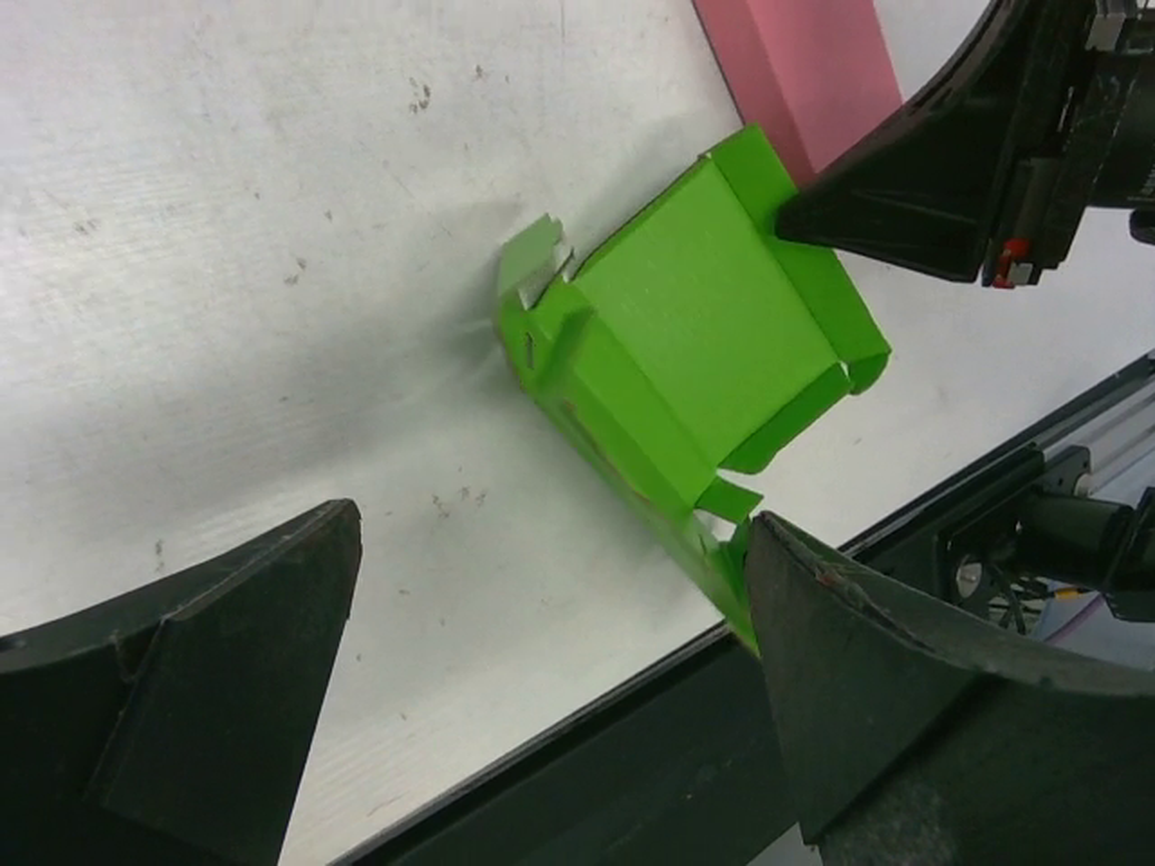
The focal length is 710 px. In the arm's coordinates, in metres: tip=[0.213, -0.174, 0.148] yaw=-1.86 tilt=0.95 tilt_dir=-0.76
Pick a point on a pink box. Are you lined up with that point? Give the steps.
Pink box: at (807, 71)
Spot straight below the gripper: (371, 461)
Error right in the picture ≈ 0.192 m
Error up in the picture ≈ 0.173 m
Picture right, in the arm's axes = (cos(yaw), sin(yaw)) = (cos(-1.86), sin(-1.86)) = (-0.285, -0.958)
Picture up, in the arm's axes = (-sin(yaw), cos(yaw)) = (0.958, -0.285)
Move = error right × picture right + error up × picture up = 0.192 × (-0.285, -0.958) + 0.173 × (0.958, -0.285) = (0.111, -0.233) m
New position = tip + move = (0.213, -0.174) + (0.111, -0.233) = (0.324, -0.407) m
Distance to move = √(0.111² + (-0.233)²) = 0.258 m
Lined up (within 0.02 m)? 0.258 ≥ 0.02, so no
